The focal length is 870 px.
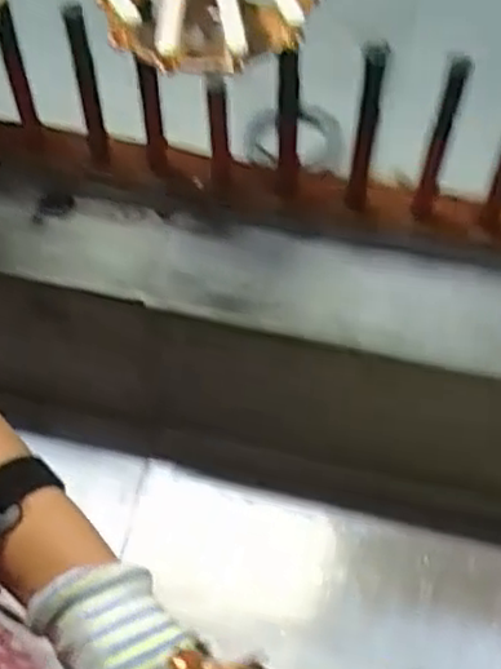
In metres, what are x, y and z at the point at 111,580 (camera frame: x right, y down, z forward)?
(-0.058, 0.102, 0.351)

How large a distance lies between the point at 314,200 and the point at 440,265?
108 mm

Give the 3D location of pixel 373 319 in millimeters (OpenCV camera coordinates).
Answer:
(91, -10, 655)

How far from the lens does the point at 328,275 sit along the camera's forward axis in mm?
669

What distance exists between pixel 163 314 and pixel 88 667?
37.0cm

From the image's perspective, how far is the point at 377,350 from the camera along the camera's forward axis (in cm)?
64.2

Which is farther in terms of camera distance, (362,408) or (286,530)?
(286,530)

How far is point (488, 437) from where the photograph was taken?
2.212 feet

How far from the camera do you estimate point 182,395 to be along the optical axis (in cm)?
75.4

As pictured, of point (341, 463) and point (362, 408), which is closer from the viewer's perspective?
point (362, 408)

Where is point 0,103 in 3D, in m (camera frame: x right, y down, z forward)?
(-0.204, -0.187, 0.718)

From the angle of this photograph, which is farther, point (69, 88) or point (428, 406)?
point (69, 88)

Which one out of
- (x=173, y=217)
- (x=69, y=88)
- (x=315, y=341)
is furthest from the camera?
(x=69, y=88)

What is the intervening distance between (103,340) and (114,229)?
3.61 inches

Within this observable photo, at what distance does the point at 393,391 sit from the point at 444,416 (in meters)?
0.05

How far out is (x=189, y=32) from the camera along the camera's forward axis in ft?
1.92

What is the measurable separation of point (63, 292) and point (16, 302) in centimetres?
5.7

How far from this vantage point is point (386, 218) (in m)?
0.67

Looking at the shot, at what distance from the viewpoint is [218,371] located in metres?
0.70

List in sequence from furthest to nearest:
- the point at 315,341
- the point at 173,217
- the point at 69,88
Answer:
the point at 69,88
the point at 173,217
the point at 315,341

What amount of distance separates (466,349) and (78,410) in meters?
0.37

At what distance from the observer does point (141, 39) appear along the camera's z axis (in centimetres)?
55.7

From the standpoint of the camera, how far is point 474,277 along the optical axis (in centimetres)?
66.4
